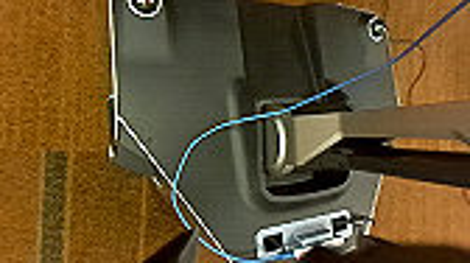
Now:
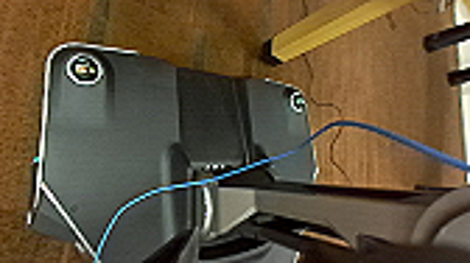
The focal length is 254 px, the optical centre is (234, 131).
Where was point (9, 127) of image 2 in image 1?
[85, 77]
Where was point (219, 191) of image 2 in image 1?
[294, 121]
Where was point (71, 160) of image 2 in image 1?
[142, 95]
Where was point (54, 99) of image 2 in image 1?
[120, 33]
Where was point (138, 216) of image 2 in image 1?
[209, 151]
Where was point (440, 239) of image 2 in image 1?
out of view
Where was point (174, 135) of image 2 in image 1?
[239, 68]
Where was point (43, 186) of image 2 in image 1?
[120, 118]
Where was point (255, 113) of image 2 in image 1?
[326, 44]
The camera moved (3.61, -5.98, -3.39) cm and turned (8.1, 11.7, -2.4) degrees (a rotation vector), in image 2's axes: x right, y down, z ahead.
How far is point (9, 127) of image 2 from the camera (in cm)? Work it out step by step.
Match in image 1: (85, 77)
Lens distortion: small
Without the rotation = (85, 77) rotated by (-8.1, -11.7, 2.4) degrees = (12, 100)
Shift in y = 100 − 127 = -27 px
Pixels from centre = 100 − 131 = -31 px
Depth = (focal length × move down − pixels from centre × move ahead) / shift = (254 × (-5.98) − (-31) × (-3.39)) / (-27) = (-1518.92 − 105.09) / (-27) = -1624.01 / (-27) = 60.1 cm
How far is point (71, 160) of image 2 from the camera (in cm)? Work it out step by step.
Match in image 1: (142, 95)
Lens distortion: small
Without the rotation = (142, 95) rotated by (-8.1, -11.7, 2.4) degrees = (80, 124)
Shift in y = 124 − 160 = -36 px
Pixels from centre = 124 − 131 = -7 px
Depth = (focal length × move down − pixels from centre × move ahead) / shift = (254 × (-5.98) − (-7) × (-3.39)) / (-36) = (-1518.92 − 23.73) / (-36) = -1542.65 / (-36) = 42.9 cm
